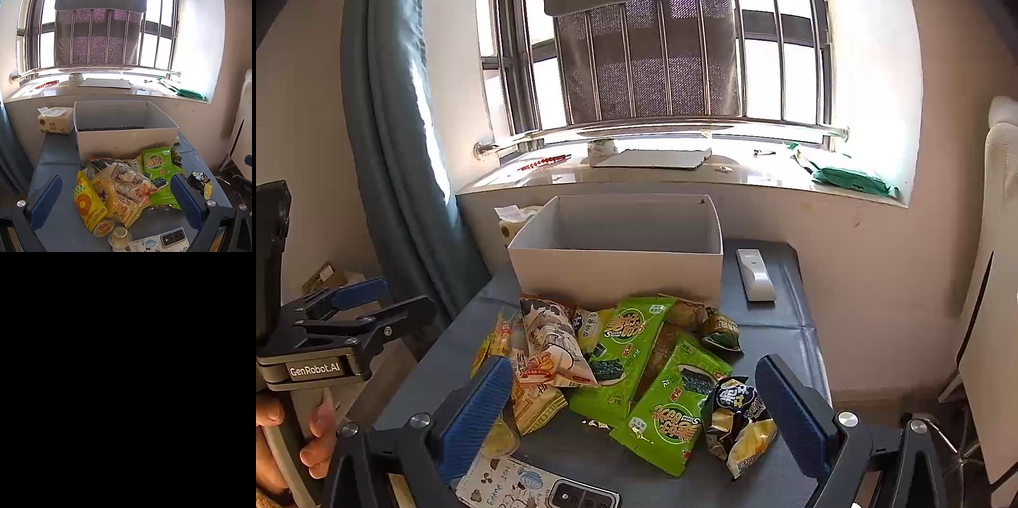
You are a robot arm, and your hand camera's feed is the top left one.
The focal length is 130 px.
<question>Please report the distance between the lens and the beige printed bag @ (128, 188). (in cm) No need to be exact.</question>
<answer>23 centimetres</answer>
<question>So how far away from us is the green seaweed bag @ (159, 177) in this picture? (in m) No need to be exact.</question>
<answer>0.28 metres</answer>
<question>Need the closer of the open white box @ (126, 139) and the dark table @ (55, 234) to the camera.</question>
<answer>the dark table</answer>
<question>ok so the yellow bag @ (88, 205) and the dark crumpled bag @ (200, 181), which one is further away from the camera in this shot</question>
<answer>the dark crumpled bag</answer>
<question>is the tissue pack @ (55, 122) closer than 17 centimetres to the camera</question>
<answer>nope</answer>
